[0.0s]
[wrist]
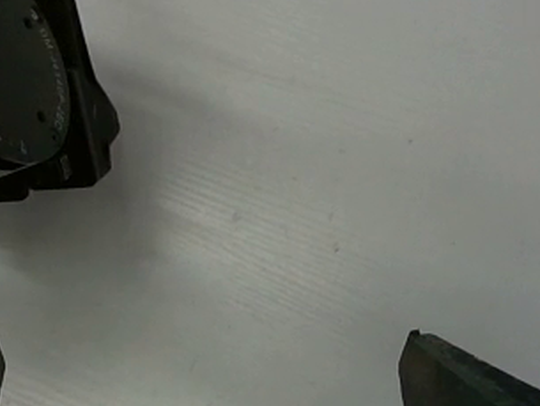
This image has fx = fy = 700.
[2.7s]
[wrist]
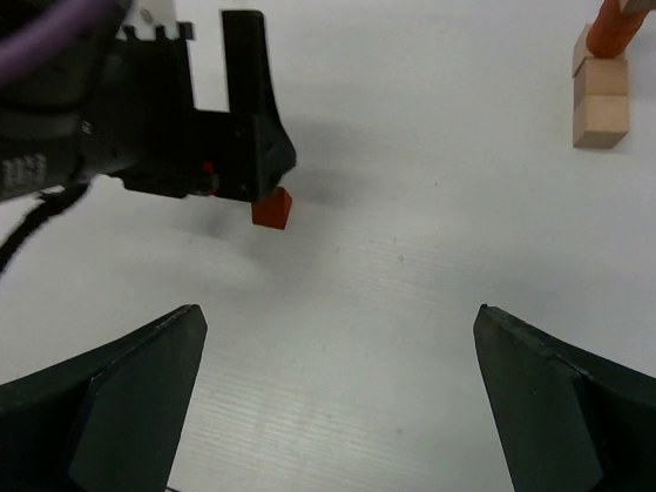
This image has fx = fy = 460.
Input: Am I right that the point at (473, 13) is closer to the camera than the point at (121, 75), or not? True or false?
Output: false
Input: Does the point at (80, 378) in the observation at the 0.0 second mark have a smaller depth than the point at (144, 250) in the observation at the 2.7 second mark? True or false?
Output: true
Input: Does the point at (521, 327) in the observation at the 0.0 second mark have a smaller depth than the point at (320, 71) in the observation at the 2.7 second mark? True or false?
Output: true
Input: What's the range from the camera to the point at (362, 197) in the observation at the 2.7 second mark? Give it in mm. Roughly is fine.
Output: 384
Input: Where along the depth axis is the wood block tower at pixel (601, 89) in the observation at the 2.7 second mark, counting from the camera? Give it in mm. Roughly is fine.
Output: 338
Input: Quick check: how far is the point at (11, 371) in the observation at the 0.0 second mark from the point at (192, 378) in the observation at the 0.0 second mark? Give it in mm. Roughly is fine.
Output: 95
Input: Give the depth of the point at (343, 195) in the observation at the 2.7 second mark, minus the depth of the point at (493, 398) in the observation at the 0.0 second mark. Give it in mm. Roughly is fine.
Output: 282
